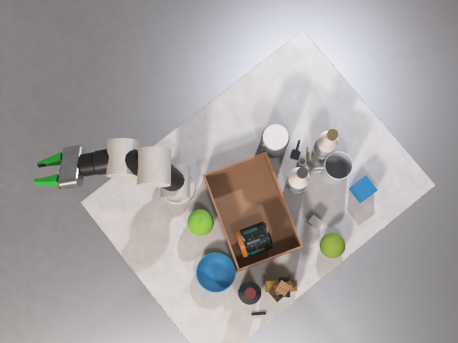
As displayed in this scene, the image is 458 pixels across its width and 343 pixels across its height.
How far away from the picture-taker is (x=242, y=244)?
2.079 metres

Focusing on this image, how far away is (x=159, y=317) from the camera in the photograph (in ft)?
9.791

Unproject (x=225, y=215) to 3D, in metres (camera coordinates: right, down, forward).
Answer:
(-0.010, 0.132, 2.173)

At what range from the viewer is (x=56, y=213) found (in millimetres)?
3055

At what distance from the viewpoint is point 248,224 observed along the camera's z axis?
2.169m

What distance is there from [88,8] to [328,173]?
5.084 feet

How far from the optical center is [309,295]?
2996 mm

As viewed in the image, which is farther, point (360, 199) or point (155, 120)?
point (155, 120)

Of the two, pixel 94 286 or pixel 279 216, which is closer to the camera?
pixel 279 216

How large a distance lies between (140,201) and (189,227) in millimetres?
179

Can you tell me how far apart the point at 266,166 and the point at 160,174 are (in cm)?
49.7

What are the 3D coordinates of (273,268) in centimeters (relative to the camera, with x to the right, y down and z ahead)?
(13.3, 28.9, 215.1)

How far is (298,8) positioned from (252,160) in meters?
1.263

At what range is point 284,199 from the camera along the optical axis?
2108mm

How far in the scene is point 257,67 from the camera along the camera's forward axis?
2250 millimetres

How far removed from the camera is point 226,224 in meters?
2.169
